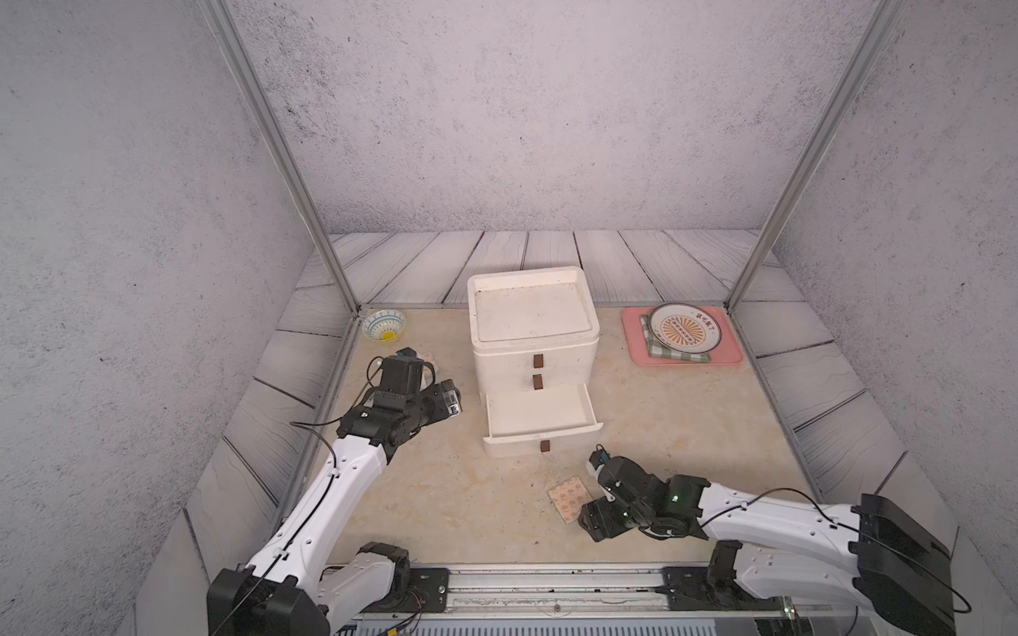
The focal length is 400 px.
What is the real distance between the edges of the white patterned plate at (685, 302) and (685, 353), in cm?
17.0
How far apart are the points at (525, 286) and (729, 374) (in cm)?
60.4
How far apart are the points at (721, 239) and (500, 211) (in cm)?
61.2
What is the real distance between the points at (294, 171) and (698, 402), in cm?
112.5
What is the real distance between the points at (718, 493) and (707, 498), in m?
0.02
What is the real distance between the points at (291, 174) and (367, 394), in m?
0.63
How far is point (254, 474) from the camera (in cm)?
81.7
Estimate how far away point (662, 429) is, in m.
0.97
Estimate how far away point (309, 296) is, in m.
1.04
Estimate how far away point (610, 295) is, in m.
1.26
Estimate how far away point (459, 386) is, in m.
1.06
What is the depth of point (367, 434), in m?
0.54
